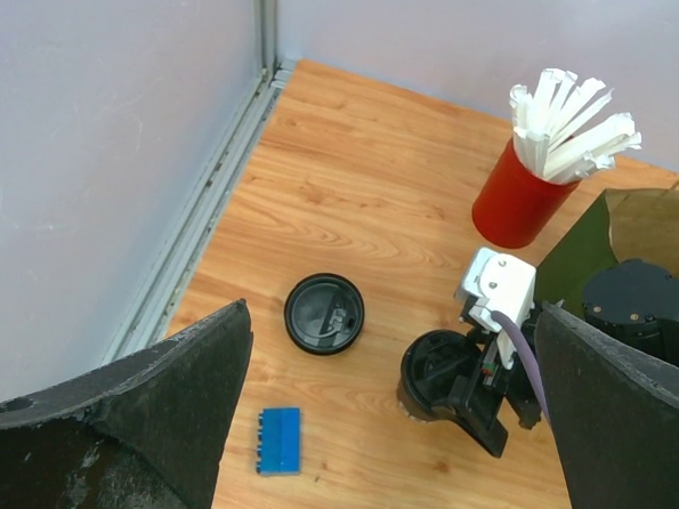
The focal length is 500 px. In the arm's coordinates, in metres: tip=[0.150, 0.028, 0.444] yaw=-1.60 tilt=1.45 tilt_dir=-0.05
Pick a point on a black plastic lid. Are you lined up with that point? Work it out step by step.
Black plastic lid: pixel (323, 305)
Going straight down, the gripper lands at: (317, 490)
Offset right in the image ~ -0.014 m
Offset up in the image ~ 0.194 m
Image right, in the arm's axes = (cos(yaw), sin(yaw)) = (cos(-1.60), sin(-1.60)) = (-0.029, -1.000)
Image up, in the arm's axes = (-sin(yaw), cos(yaw)) = (1.000, -0.029)
Move = offset right * image right + offset up * image up = -0.014 * (-0.029, -1.000) + 0.194 * (1.000, -0.029) = (0.194, 0.008) m
Goal = tip + move = (0.150, 0.028) + (0.194, 0.008) = (0.344, 0.036) m
Length of the move = sqrt(0.194**2 + 0.008**2) = 0.194 m
Lined up (within 0.02 m)? 0.194 >= 0.02, so no
